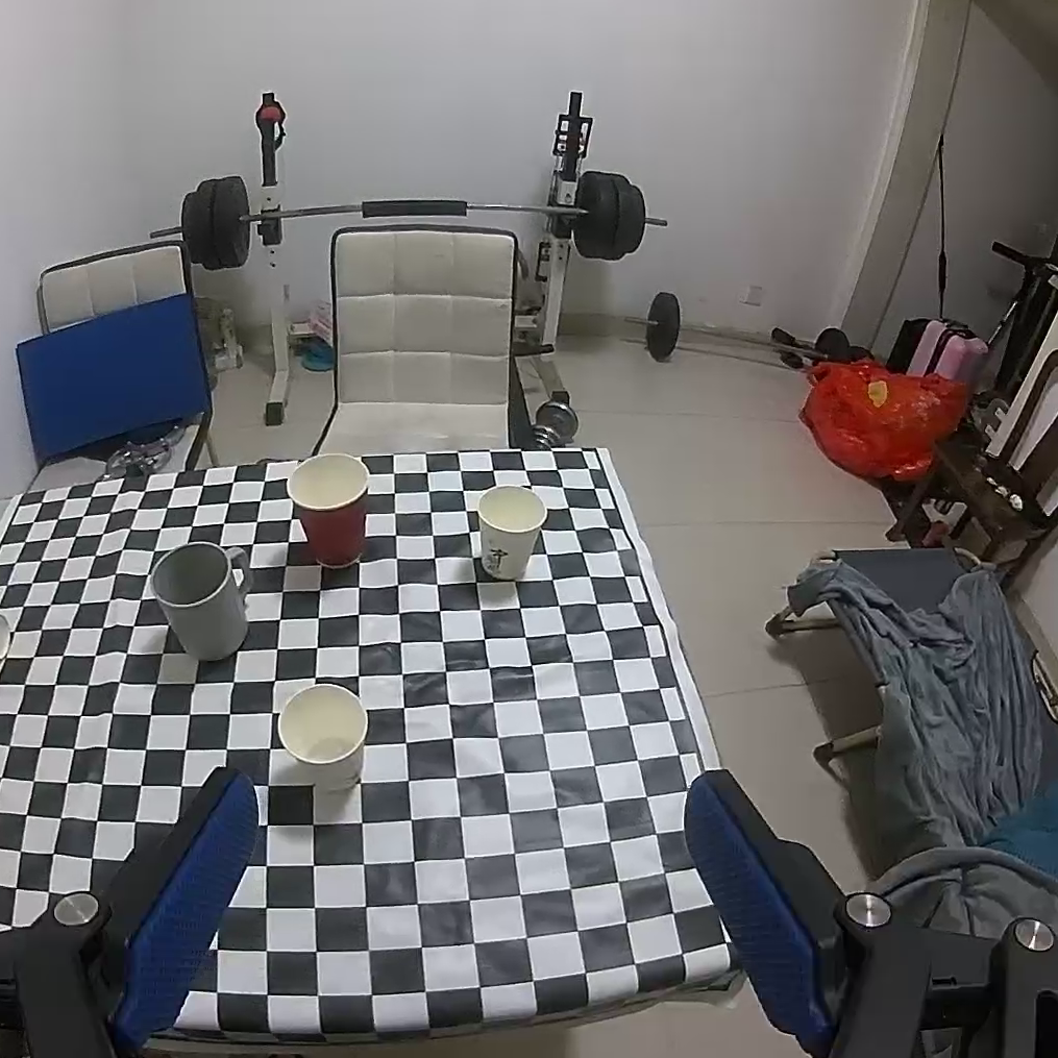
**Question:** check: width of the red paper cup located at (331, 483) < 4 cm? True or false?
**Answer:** False.

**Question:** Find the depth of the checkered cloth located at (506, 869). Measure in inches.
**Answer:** That's 21.1 in.

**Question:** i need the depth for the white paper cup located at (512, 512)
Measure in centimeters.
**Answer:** The white paper cup located at (512, 512) sits about 69.6 cm away.

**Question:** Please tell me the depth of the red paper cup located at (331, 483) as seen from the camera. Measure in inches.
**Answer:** Roughly 26.7 in from the viewpoint.

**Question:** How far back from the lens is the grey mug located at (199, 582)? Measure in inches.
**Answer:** 25.0 in, roughly.

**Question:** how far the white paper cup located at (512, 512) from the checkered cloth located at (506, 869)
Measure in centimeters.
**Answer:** ~37.3 cm

